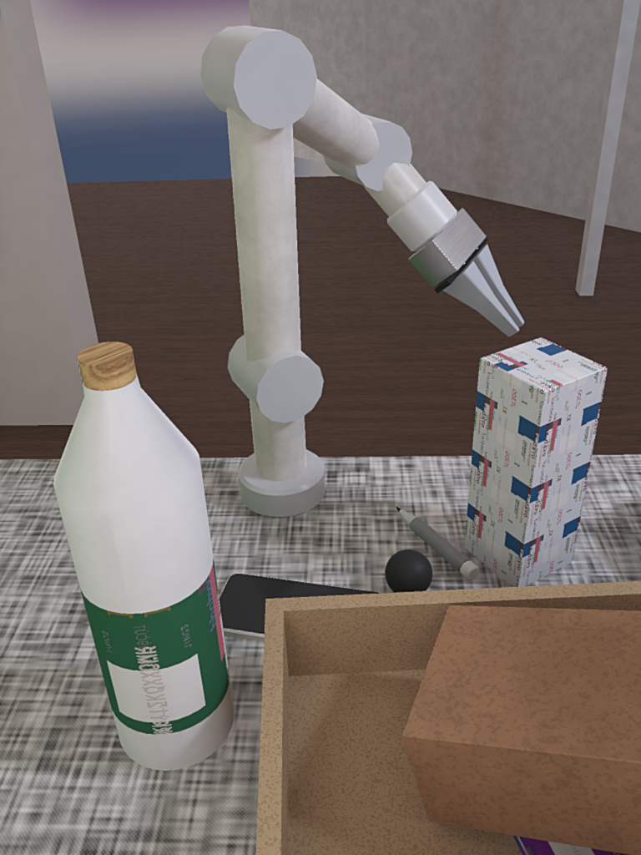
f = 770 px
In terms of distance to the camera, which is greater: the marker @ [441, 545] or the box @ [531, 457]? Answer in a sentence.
When the marker @ [441, 545] and the box @ [531, 457] are compared by camera distance, the farther is the marker.

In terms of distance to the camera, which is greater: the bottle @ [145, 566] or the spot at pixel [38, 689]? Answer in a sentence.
When the bottle @ [145, 566] and the spot at pixel [38, 689] are compared by camera distance, the farther is the spot at pixel [38, 689].

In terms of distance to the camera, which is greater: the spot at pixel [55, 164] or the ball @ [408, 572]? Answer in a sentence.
When the spot at pixel [55, 164] and the ball @ [408, 572] are compared by camera distance, the farther is the spot at pixel [55, 164].

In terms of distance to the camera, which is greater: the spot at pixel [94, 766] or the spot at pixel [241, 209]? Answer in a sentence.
When the spot at pixel [94, 766] and the spot at pixel [241, 209] are compared by camera distance, the farther is the spot at pixel [241, 209].

